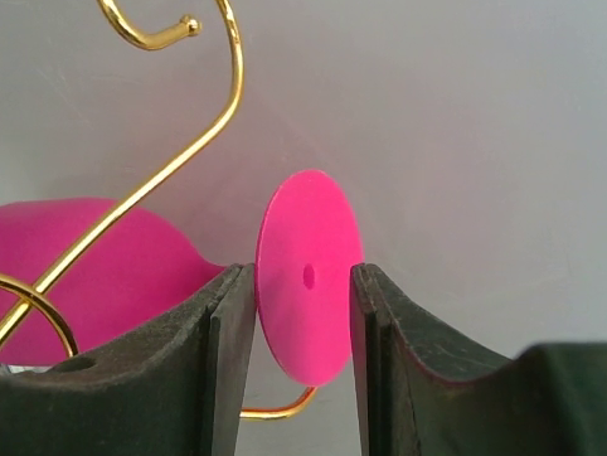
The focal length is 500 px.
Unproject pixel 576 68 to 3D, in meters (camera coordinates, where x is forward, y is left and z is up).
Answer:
(0.168, -0.097, 0.056)

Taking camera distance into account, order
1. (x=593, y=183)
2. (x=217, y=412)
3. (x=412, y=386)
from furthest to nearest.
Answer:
(x=593, y=183)
(x=217, y=412)
(x=412, y=386)

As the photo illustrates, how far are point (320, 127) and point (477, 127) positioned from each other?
0.071 metres

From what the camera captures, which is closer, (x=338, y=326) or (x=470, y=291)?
(x=338, y=326)

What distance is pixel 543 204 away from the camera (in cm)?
19.1

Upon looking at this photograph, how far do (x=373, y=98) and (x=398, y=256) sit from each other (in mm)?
74

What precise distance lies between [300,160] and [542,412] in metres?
0.211

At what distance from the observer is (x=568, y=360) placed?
3.3cm

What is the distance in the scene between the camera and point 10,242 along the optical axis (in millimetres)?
204

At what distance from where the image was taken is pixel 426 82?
0.643 ft

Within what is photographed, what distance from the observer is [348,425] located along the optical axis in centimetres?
31.9

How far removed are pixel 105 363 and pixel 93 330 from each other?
0.134m

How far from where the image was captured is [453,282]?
0.734 feet

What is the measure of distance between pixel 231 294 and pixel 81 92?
0.236m

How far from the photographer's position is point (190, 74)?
253 millimetres

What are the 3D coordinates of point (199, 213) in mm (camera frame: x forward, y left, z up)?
(286, 59, 8)

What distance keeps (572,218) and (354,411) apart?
0.606 ft

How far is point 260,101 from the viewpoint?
0.780ft

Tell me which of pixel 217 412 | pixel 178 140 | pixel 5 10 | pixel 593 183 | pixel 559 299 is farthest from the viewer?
pixel 5 10

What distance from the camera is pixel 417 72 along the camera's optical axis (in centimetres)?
19.6

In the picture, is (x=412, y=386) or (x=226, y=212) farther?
(x=226, y=212)

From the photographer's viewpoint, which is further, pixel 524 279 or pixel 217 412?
pixel 524 279

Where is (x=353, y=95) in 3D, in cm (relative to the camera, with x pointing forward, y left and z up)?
(21.3, -2.2, 5.8)
